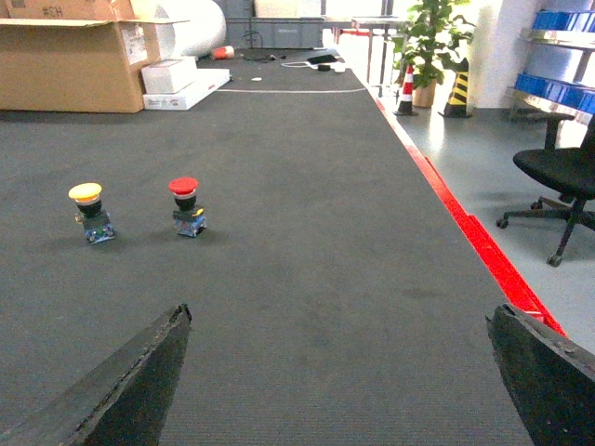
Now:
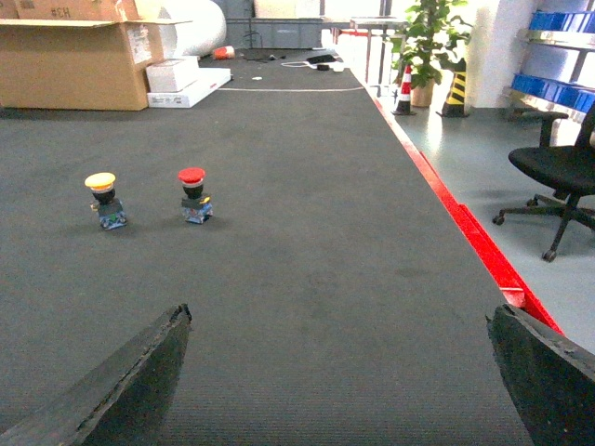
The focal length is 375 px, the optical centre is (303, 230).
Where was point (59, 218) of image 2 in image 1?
[43, 231]
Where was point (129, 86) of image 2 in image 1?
[124, 88]
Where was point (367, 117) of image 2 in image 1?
[370, 120]
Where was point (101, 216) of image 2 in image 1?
[87, 229]
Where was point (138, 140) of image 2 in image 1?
[132, 145]
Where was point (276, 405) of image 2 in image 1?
out of view
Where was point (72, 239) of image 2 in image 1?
[55, 254]
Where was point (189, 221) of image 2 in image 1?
[181, 234]
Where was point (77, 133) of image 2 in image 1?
[69, 137]
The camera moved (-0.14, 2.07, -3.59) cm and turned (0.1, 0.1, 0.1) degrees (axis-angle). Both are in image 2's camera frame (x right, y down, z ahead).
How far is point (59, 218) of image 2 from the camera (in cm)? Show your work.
Same point in image 1: (43, 231)
Lens distortion: small
With the camera's turn undone = (43, 231) rotated by (-0.1, -0.1, -0.1) degrees = (42, 232)
Parallax in x = 42 - 59 = -17 px
Pixels from centre = 42 - 303 = -261 px
Depth = (focal length * move right - pixels from centre * move ahead) / parallax = (375 * (-0.14) - (-261) * (-3.59)) / (-17) = (-52.5 - 936.99) / (-17) = -989.49 / (-17) = 58.2 cm
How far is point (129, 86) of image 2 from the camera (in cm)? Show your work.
Same point in image 1: (124, 88)
Lens distortion: small
With the camera's turn undone = (124, 88) rotated by (-0.1, -0.1, -0.1) degrees = (123, 89)
Parallax in x = 123 - 129 = -6 px, too small to triangulate
Depth by eye: about 112.8 cm
